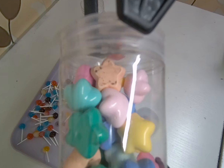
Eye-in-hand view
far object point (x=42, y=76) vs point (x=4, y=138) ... point (x=42, y=76)
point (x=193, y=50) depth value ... 0.436m
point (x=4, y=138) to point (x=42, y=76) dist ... 0.186m
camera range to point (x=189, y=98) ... 0.358m
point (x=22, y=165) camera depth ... 0.295m
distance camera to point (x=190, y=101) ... 0.355m
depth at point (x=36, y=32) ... 0.493m
